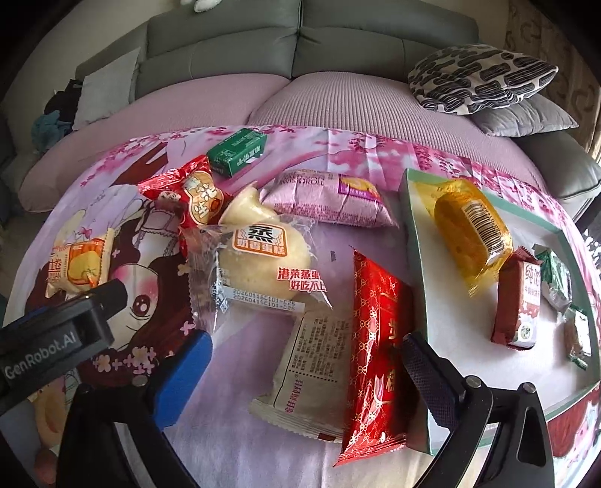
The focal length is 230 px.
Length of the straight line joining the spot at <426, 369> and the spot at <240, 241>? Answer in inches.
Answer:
4.3
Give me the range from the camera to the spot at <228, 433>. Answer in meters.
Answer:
0.106
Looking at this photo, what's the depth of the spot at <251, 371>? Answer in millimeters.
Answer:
129
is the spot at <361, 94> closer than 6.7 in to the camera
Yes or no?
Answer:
no
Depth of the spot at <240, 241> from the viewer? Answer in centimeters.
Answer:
12.1
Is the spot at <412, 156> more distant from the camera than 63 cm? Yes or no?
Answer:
no
